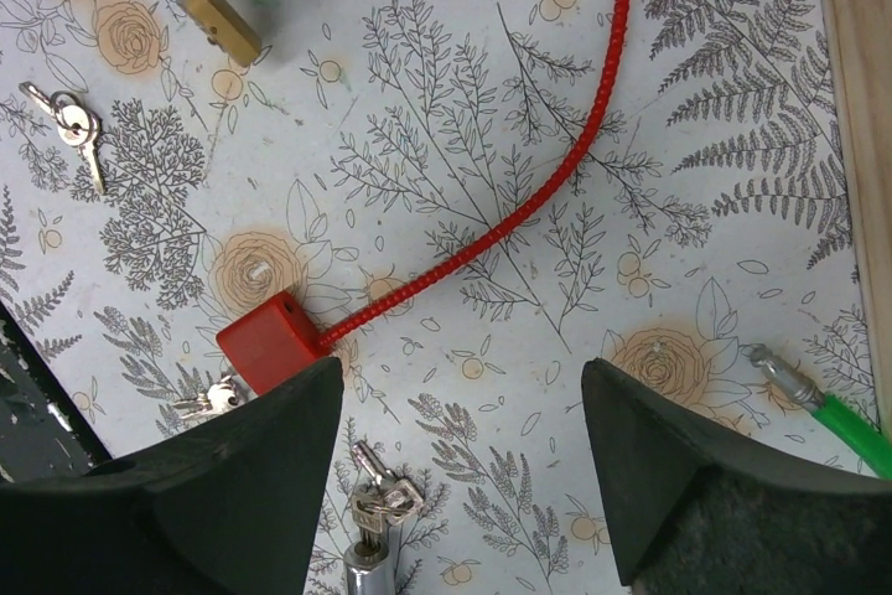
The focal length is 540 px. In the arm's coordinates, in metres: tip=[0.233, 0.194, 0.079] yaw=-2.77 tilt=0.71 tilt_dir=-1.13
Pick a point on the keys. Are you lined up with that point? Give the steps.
Keys: pixel (69, 122)
Going straight down, the gripper lands at: (474, 317)
Error right in the image ≈ -0.164 m
Error up in the image ≈ 0.081 m
Image right, in the arm's axes = (cos(yaw), sin(yaw)) = (cos(-2.77), sin(-2.77)) = (-0.932, -0.363)
Image up, in the arm's axes = (-sin(yaw), cos(yaw)) = (0.363, -0.932)
Move = error right × image right + error up × image up = -0.164 × (-0.932, -0.363) + 0.081 × (0.363, -0.932) = (0.182, -0.016) m
Target = tip + move = (0.233, 0.194) + (0.182, -0.016) = (0.415, 0.178) m
Distance to move = √(0.182² + (-0.016)²) = 0.183 m
Lined up (within 0.02 m)? 0.183 ≥ 0.02, so no
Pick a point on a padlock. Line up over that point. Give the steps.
Padlock: pixel (221, 29)
Going straight down, the gripper lands at: (474, 317)
Error right in the image ≈ -0.080 m
Error up in the image ≈ 0.103 m
Image right, in the arm's axes = (cos(yaw), sin(yaw)) = (cos(-2.77), sin(-2.77)) = (-0.932, -0.363)
Image up, in the arm's axes = (-sin(yaw), cos(yaw)) = (0.363, -0.932)
Move = error right × image right + error up × image up = -0.080 × (-0.932, -0.363) + 0.103 × (0.363, -0.932) = (0.112, -0.067) m
Target = tip + move = (0.233, 0.194) + (0.112, -0.067) = (0.345, 0.127) m
Distance to move = √(0.112² + (-0.067)²) = 0.131 m
Lined up already (within 0.02 m)? 0.131 ≥ 0.02, so no
